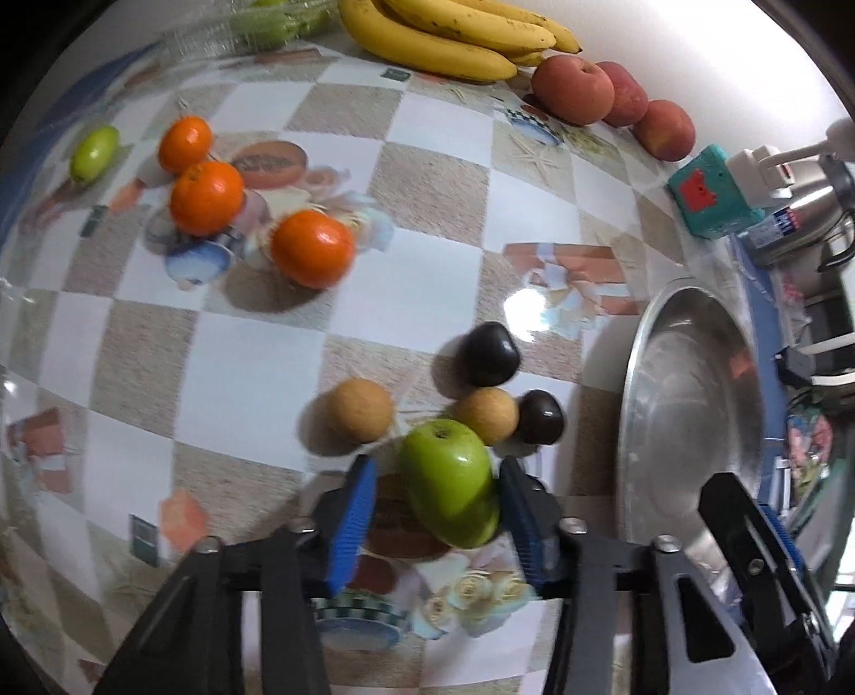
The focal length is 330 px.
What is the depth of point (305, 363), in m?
0.135
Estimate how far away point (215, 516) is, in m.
0.113
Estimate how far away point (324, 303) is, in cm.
14.0
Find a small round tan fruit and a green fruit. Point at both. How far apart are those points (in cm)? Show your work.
Small round tan fruit: at (360, 404), depth ~ 11.7 cm
Green fruit: at (447, 471), depth ~ 10.8 cm
Gap across the image ~ 3.8 cm
Depth gap = 11.7 - 10.8 = 0.9 cm
Total distance = sqrt(gap across the image**2 + depth gap**2) = sqrt(3.8**2 + 0.9**2) = 3.9 cm
